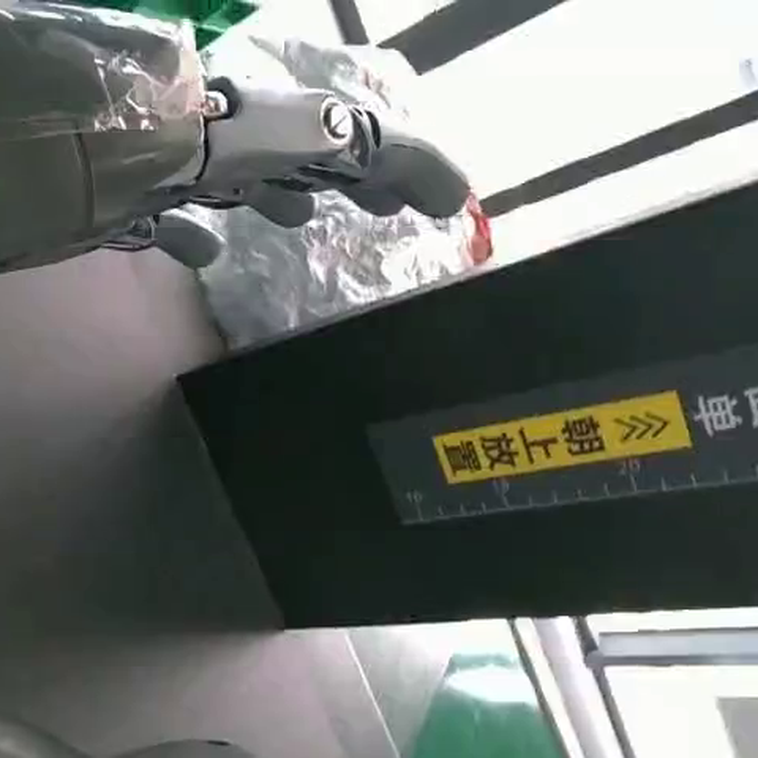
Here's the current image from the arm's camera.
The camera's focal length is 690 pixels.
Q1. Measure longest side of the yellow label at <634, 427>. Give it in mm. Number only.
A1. 85

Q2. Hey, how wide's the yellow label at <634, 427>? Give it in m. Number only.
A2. 0.019

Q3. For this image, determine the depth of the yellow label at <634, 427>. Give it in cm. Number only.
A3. 22.7

